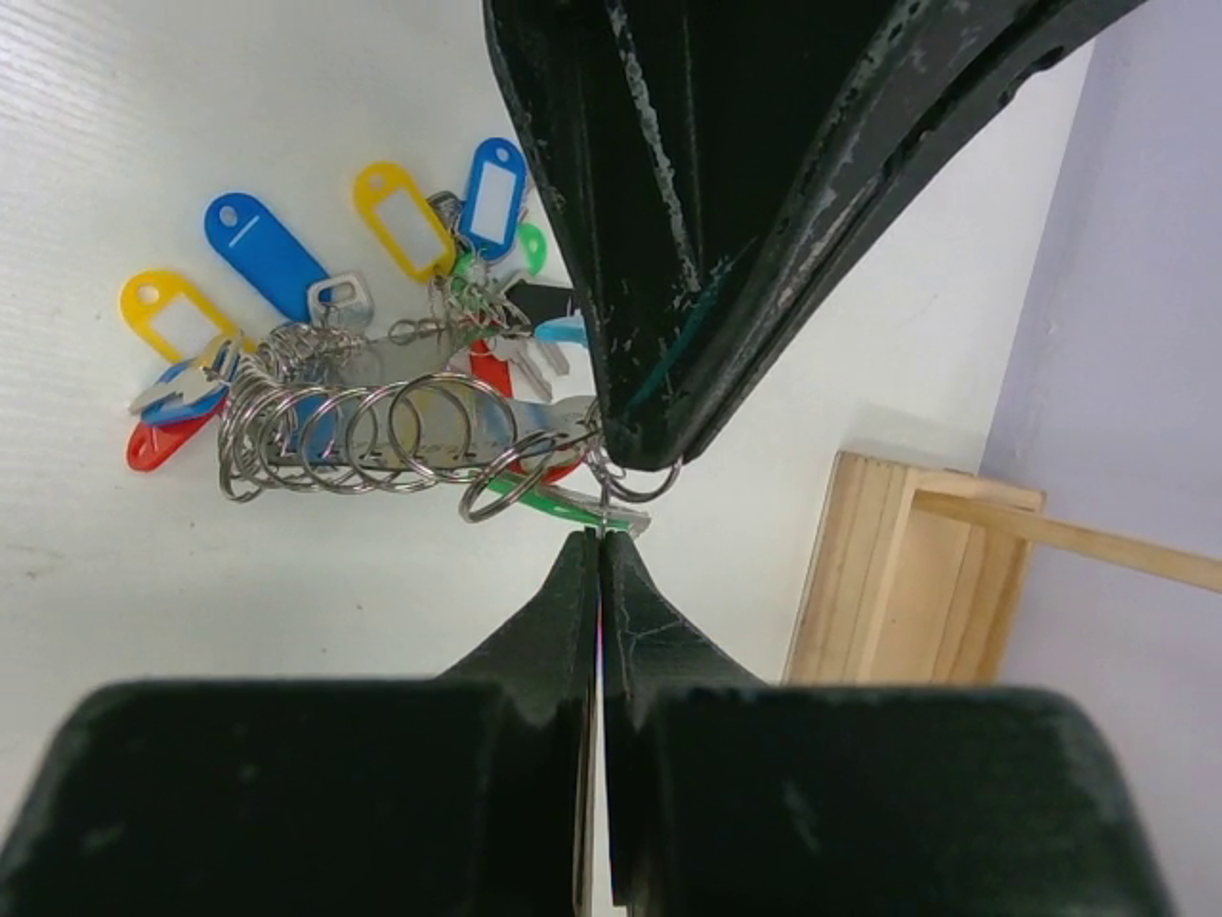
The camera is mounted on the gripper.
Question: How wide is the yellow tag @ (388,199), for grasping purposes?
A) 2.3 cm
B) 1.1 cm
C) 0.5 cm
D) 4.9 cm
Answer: A) 2.3 cm

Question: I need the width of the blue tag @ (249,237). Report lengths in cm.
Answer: 2.1 cm

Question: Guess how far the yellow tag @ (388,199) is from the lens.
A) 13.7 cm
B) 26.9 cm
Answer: B) 26.9 cm

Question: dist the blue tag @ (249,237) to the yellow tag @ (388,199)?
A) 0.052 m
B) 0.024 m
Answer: A) 0.052 m

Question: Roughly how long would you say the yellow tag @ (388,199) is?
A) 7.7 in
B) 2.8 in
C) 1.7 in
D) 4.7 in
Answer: C) 1.7 in

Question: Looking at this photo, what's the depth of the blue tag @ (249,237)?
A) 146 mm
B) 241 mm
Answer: B) 241 mm

